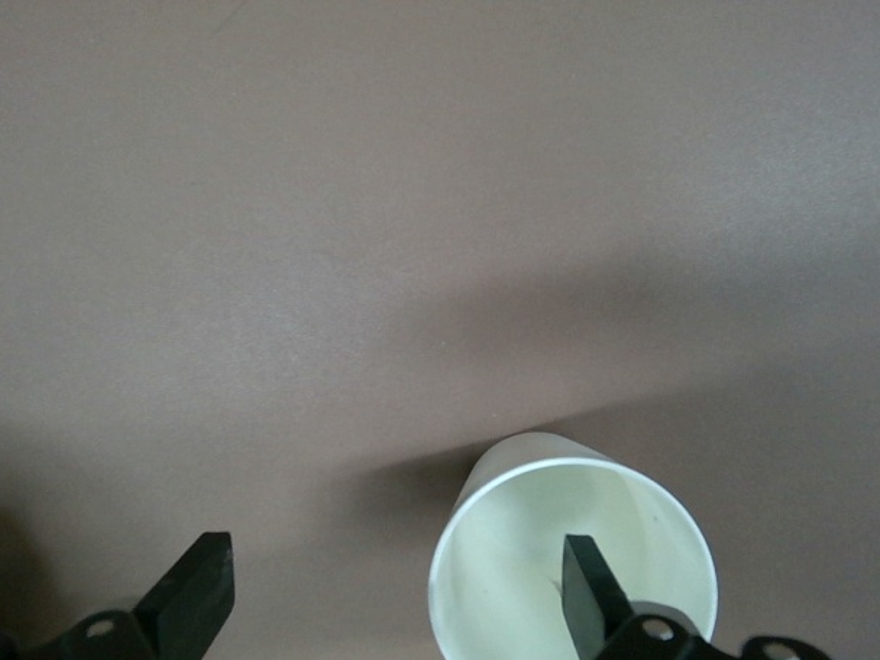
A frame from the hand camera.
Relative to my fingers, the white cup located at (539,488) is on my right.
The camera's distance to the white cup located at (539,488) comes out to 23 cm.
